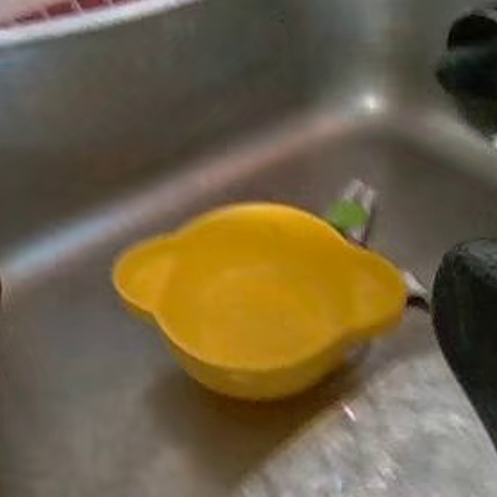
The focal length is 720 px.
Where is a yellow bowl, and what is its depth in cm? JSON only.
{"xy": [260, 294], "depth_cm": 38.2}
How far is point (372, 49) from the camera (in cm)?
50.2
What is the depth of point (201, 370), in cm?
34.9
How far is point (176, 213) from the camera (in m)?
0.476
